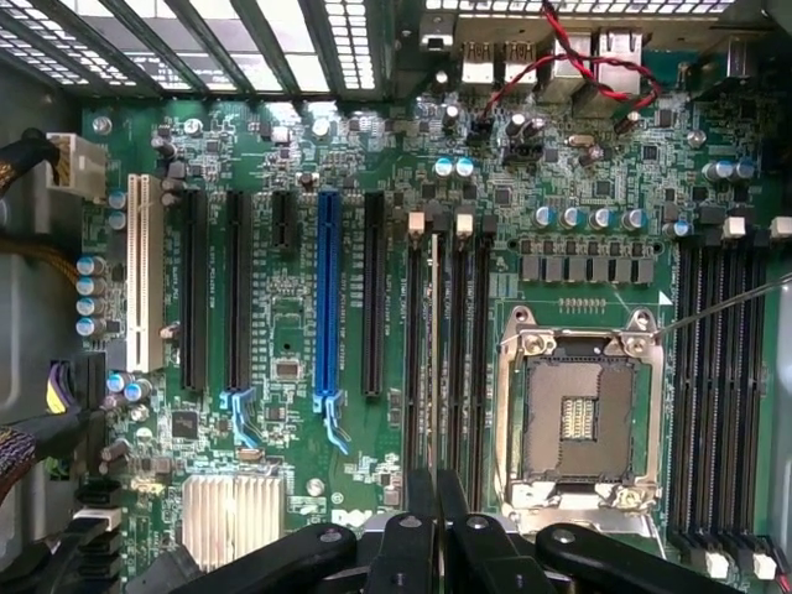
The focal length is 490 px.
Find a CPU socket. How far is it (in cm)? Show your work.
Position in the image: (578, 416)
Edge pixels: (494, 419), (661, 423)
Size in pixels = √((661 − 494)² + (423 − 419)²) = 167 px
True size ≈ 7.8 cm
Distance = focal length × true size ÷ size in pixels = 490 × 7.8 ÷ 167 = 22.9 cm
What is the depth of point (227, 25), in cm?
16.1
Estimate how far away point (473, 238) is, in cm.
22.0
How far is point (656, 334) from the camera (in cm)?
21.9
